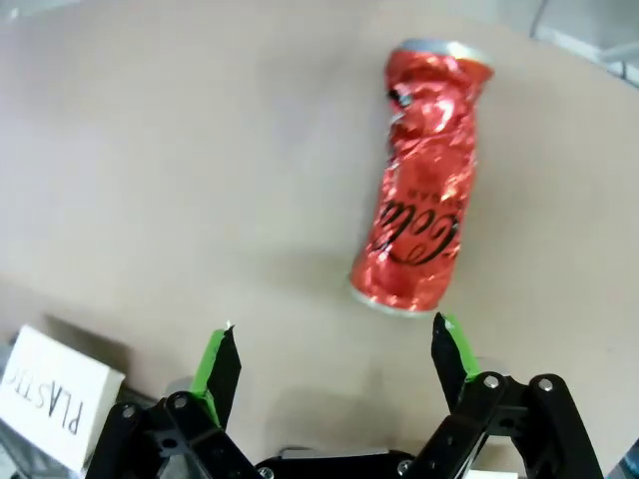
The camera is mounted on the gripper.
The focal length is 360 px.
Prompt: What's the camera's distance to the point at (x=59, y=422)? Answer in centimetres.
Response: The point at (x=59, y=422) sits about 22.0 centimetres away.

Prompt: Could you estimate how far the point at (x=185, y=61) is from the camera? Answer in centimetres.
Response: 19.9 centimetres from the camera.

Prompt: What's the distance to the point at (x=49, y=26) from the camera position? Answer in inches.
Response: Around 8.0 inches.

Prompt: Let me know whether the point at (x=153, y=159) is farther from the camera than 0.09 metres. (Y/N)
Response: Y

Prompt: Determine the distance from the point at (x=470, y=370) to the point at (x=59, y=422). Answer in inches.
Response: About 12.1 inches.

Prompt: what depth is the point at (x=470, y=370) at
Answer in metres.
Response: Approximately 0.101 metres.

